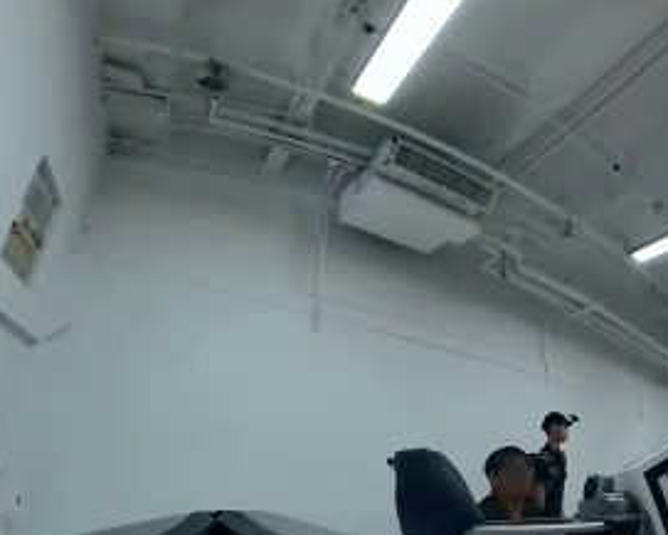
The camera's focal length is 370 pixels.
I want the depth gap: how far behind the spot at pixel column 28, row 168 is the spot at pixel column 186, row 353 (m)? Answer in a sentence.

The offset in depth of the spot at pixel column 186, row 353 relative to the spot at pixel column 28, row 168 is 0.95 m.

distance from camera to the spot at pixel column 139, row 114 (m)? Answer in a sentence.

The depth of the spot at pixel column 139, row 114 is 2.26 m.

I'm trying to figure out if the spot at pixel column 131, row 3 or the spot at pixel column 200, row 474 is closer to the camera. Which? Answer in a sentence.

When the spot at pixel column 131, row 3 and the spot at pixel column 200, row 474 are compared by distance to the camera, the closer is the spot at pixel column 131, row 3.

